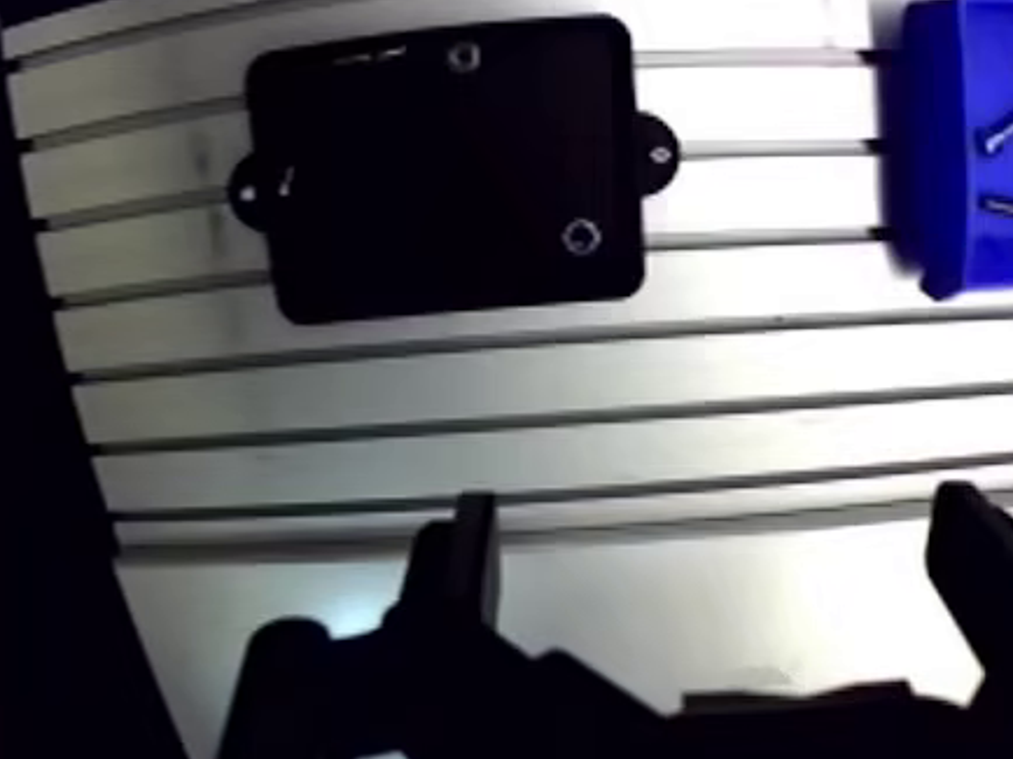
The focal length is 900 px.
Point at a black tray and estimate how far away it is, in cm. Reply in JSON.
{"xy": [430, 190], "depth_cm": 45.8}
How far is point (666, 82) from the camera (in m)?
0.446
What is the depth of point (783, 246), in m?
0.481
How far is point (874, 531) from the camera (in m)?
0.543
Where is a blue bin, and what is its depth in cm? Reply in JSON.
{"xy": [937, 155], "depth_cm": 42.2}
